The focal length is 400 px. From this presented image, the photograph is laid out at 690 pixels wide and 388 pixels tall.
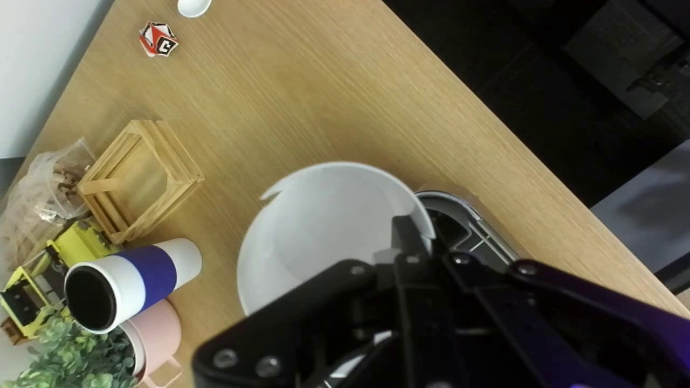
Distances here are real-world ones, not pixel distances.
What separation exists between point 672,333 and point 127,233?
0.621 meters

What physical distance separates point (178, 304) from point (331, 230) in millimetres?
529

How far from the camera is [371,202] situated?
0.195 m

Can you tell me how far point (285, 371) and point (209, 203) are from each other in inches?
20.90

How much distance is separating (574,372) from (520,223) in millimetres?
404

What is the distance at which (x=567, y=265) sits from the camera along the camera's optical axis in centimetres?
43.7

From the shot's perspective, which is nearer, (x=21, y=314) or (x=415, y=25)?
(x=21, y=314)

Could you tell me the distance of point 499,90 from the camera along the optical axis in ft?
3.846

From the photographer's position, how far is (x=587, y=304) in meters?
0.104

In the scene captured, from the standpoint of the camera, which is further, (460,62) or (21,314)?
(460,62)

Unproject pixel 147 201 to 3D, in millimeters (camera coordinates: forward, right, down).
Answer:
(626, -312, 9)

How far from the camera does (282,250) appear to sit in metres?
0.200

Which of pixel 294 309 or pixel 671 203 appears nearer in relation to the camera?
pixel 294 309

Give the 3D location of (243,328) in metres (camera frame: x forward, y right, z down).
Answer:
(0.094, -0.024, 0.032)

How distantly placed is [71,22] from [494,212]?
0.729m

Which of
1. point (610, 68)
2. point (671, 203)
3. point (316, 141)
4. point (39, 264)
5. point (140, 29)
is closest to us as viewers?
point (316, 141)

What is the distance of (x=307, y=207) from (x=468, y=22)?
116.2 cm

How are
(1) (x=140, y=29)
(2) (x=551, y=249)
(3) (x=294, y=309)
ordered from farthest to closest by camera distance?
(1) (x=140, y=29) > (2) (x=551, y=249) > (3) (x=294, y=309)

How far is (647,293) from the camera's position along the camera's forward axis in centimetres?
41.8

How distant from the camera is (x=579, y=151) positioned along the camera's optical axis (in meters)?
1.121

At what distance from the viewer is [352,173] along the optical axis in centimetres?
19.4

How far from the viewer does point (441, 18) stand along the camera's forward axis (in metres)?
1.186

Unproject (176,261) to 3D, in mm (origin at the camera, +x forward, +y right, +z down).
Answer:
(553, -235, 91)
